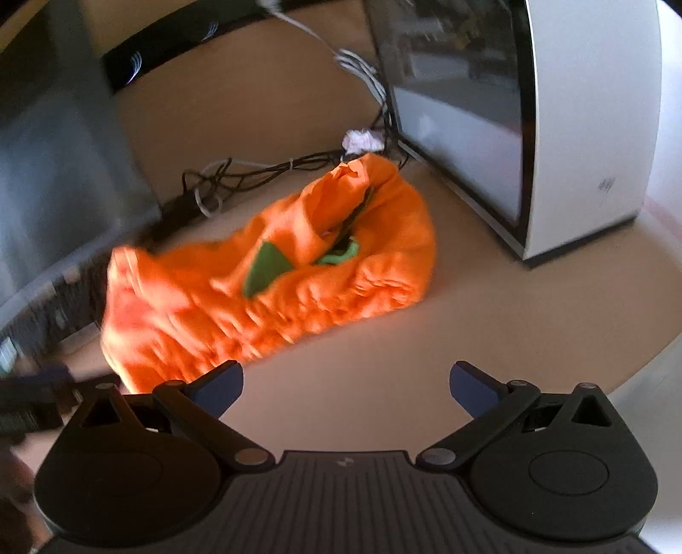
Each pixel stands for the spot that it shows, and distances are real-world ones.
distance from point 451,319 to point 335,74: 48 centimeters.
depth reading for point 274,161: 55 centimeters.
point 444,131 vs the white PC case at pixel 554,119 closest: The white PC case at pixel 554,119.
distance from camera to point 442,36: 23 centimeters.
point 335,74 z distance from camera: 47 centimeters.
